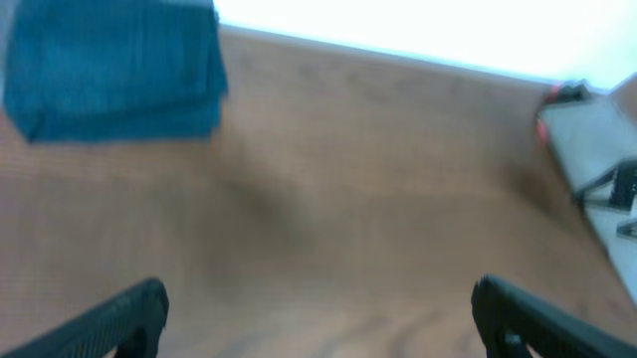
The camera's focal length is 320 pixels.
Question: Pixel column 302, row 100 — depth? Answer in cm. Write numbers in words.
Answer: fifty-six centimetres

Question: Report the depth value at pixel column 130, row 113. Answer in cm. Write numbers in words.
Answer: forty-one centimetres

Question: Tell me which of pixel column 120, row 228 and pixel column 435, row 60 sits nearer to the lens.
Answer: pixel column 120, row 228

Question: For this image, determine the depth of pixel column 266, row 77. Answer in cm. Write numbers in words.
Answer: fifty-six centimetres

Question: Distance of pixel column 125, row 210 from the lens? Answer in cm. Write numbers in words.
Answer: thirty-eight centimetres

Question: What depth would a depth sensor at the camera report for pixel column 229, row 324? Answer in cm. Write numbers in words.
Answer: thirty-five centimetres

